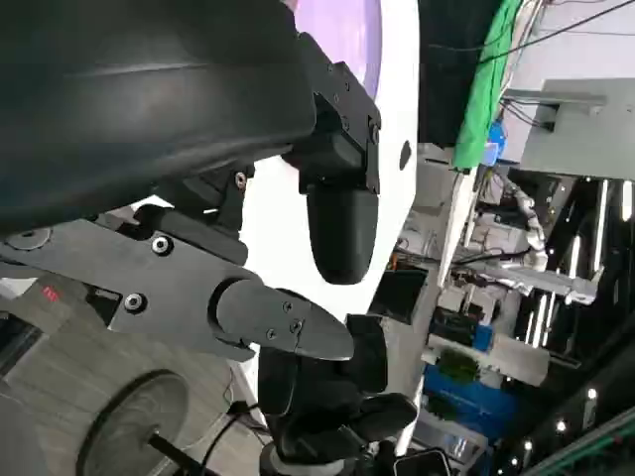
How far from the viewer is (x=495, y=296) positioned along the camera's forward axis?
4.608m

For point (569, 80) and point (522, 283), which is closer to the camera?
point (569, 80)

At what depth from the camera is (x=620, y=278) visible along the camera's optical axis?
3.808m

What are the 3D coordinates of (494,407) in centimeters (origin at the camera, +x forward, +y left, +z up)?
(438.8, -194.5, -190.7)

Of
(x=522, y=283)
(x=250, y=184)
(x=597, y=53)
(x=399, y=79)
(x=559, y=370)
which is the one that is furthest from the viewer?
(x=559, y=370)

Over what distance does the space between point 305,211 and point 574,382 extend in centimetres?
488.2

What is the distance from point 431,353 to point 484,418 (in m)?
0.905

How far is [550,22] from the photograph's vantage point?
5.671 feet

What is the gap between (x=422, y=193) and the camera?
52.53 inches

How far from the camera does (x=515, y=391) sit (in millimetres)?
4345

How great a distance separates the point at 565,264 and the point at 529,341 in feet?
3.162

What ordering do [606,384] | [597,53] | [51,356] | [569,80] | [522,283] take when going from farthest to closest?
[606,384] → [522,283] → [597,53] → [569,80] → [51,356]

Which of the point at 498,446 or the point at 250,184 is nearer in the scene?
the point at 250,184

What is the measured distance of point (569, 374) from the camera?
418.7 cm

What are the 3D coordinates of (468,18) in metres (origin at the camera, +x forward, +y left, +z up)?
(0.789, -0.298, 0.454)

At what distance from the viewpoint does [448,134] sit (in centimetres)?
100.9

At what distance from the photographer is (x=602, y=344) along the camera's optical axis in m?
3.829

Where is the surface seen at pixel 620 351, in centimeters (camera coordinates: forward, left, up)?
(356.0, -274.6, -103.9)

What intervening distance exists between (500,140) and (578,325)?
12.391ft

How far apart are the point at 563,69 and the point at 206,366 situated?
6.843ft

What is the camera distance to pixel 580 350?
4.182 meters

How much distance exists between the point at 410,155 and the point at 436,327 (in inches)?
169.20
